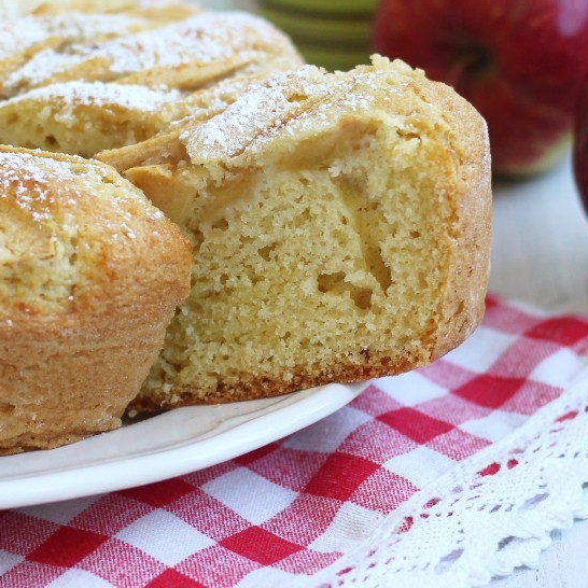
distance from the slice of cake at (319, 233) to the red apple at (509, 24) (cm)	13.1
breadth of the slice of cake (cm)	9.3
